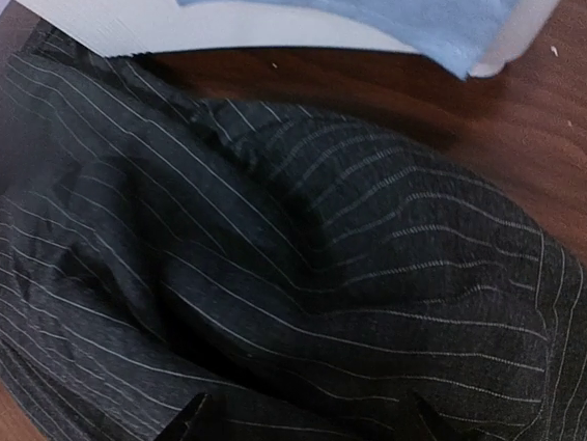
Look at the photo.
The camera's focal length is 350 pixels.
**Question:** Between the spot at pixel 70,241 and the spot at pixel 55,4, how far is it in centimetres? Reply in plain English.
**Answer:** Taking depth into account, the spot at pixel 55,4 and the spot at pixel 70,241 are 14.3 centimeters apart.

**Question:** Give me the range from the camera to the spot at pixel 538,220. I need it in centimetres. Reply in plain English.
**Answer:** Looking through the camera, the spot at pixel 538,220 is about 14.8 centimeters away.

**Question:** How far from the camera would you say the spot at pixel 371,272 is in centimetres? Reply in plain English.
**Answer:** Looking through the camera, the spot at pixel 371,272 is about 14.4 centimeters away.

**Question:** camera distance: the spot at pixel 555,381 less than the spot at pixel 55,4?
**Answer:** yes

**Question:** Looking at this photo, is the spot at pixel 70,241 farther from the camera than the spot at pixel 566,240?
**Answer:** yes

